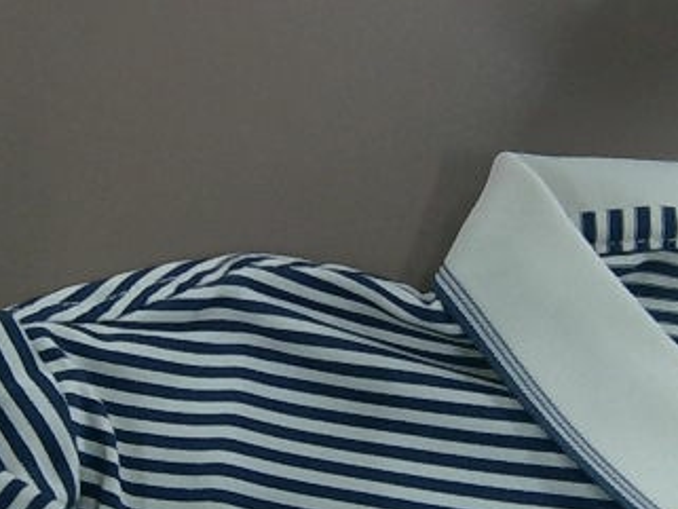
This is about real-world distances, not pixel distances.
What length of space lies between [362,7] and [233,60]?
0.044 metres

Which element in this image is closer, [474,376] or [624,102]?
[474,376]

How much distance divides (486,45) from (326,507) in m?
0.149

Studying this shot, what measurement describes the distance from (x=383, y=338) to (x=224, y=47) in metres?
0.103

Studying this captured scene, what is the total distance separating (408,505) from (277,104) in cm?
12.0

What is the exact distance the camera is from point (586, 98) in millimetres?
295

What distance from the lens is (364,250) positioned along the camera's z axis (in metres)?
0.263

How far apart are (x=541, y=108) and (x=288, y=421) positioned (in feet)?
0.400

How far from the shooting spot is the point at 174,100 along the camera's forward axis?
0.280 meters

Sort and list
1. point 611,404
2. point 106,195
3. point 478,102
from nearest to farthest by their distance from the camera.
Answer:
point 611,404 → point 106,195 → point 478,102

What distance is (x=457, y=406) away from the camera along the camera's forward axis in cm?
24.2

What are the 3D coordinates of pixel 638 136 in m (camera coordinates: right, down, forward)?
(0.085, -0.033, 0.290)

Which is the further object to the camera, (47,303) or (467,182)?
(467,182)

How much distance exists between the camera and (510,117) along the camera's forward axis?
0.289 meters

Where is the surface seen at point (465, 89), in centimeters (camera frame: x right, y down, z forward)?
(3.6, -4.8, 29.2)

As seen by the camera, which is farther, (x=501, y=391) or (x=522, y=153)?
(x=522, y=153)

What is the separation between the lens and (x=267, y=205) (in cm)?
26.6

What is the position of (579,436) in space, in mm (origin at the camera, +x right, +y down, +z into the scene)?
(57, 43, 237)

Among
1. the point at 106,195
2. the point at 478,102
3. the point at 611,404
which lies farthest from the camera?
the point at 478,102

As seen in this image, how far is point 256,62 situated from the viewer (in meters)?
0.289

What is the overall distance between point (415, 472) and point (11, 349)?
3.95 inches

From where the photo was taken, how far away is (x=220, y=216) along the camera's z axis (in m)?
0.263

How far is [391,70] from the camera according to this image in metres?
0.292
